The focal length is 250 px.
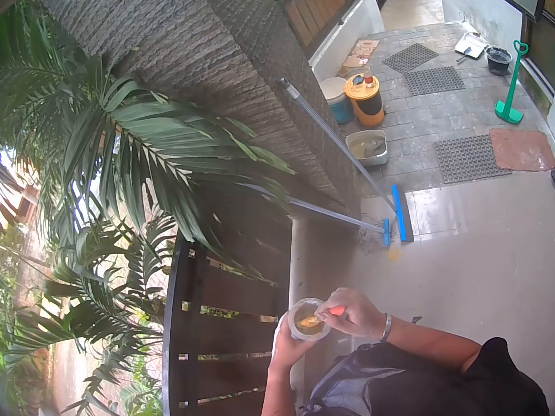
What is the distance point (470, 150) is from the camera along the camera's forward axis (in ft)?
4.616

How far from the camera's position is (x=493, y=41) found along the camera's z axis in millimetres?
1610

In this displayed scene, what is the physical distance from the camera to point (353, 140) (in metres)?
1.800

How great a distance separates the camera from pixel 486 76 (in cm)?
154.5

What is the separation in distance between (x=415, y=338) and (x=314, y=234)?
1142 millimetres

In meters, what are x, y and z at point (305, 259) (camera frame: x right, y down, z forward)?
(0.159, 0.294, 1.433)

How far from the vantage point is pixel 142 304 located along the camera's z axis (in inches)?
56.53

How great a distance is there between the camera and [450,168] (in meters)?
1.430

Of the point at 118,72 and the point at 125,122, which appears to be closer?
the point at 118,72

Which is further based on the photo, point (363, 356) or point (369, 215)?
point (369, 215)

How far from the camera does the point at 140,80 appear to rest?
1.860 feet

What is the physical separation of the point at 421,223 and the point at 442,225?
0.526ft

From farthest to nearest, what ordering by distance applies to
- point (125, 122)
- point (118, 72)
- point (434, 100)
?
point (434, 100), point (125, 122), point (118, 72)

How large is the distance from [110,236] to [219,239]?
1.419 ft

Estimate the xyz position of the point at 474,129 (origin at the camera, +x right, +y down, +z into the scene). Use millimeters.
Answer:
(1503, -612, 1446)

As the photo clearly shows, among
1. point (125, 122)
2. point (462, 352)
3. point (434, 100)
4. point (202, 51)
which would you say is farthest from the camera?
point (434, 100)

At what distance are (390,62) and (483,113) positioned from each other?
118.3 centimetres

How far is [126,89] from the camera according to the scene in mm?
523

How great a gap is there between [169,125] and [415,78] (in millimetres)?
2406

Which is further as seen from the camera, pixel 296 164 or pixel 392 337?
pixel 296 164

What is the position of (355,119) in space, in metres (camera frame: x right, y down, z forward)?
(0.678, -0.780, 2.060)

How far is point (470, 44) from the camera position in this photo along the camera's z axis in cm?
180.2

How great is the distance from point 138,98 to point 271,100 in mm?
476
